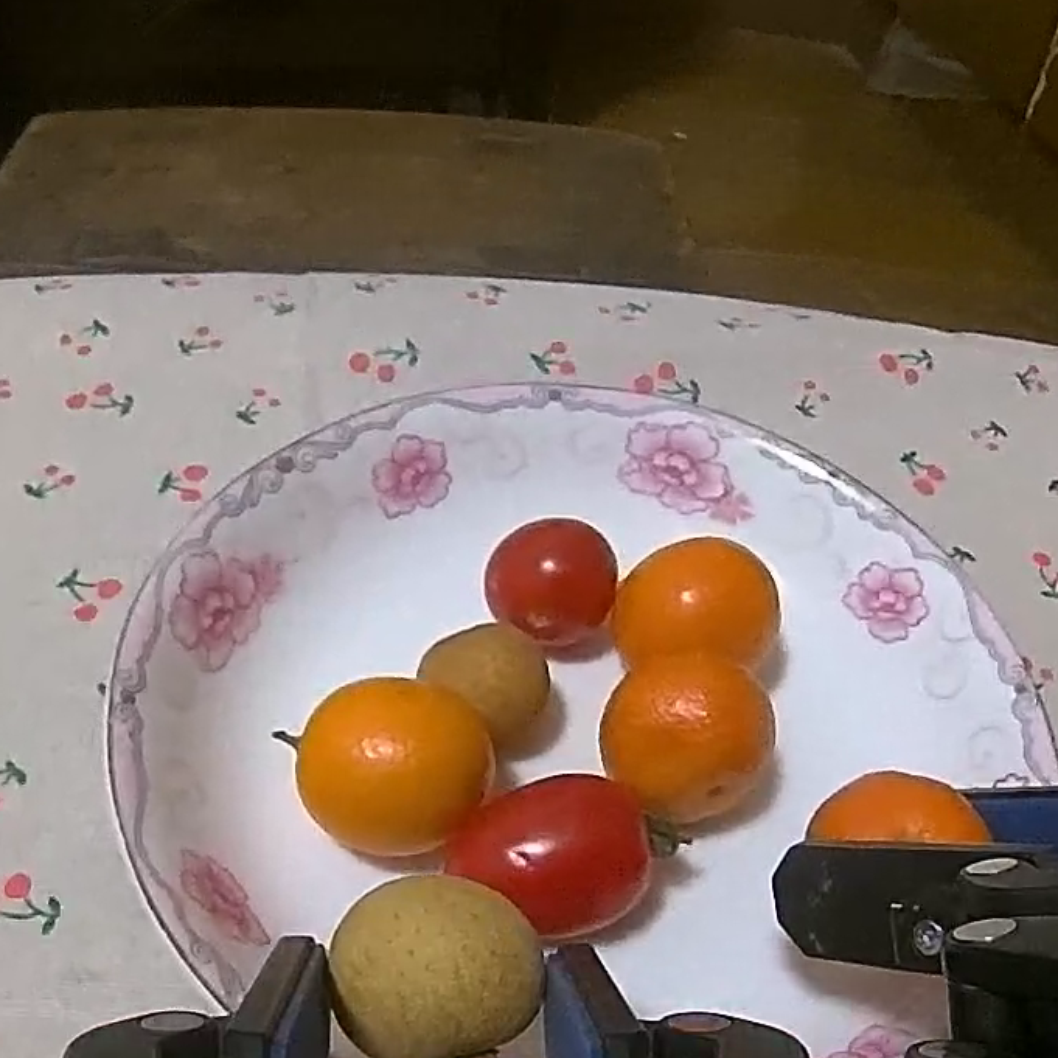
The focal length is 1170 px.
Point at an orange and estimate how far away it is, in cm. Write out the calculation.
Location: (687, 730)
Endpoints: (625, 676), (750, 787)
Span in the image = √((750 − 625)² + (787 − 676)²) = 167 px
Actual span ≈ 3.2 cm
Distance = focal length × actual span / span in the image = 1170 × 3.2 / 167 = 22.4 cm
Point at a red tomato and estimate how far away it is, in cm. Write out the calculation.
Location: (549, 577)
Endpoints: (497, 546), (609, 610)
Span in the image = √((609 − 497)² + (610 − 546)²) = 129 px
Actual span ≈ 2.7 cm
Distance = focal length × actual span / span in the image = 1170 × 2.7 / 129 = 24.5 cm
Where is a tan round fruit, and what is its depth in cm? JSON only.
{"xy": [437, 970], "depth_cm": 14.8}
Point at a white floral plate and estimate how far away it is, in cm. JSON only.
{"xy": [334, 556], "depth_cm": 25.9}
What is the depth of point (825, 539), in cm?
26.4
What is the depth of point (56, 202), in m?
0.402
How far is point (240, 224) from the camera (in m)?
0.396
